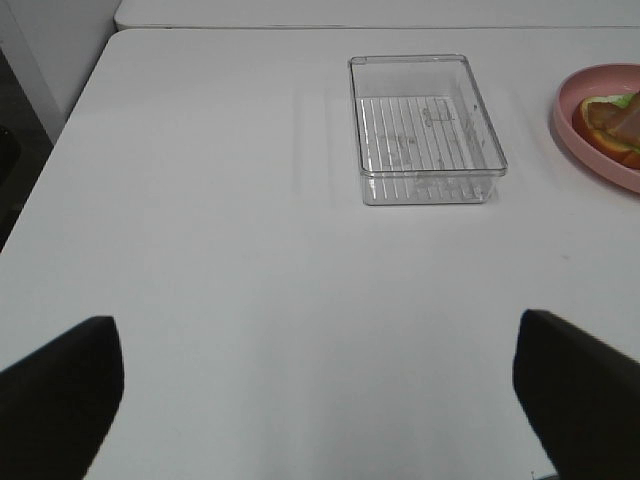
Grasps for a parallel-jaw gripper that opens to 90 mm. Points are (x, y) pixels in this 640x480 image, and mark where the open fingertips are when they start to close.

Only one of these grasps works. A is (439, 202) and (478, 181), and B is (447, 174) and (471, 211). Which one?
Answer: B

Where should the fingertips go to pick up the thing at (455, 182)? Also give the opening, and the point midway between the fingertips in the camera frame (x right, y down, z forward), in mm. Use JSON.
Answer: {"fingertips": [[450, 130], [494, 115]], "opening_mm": 57, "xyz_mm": [165, -102, 529]}

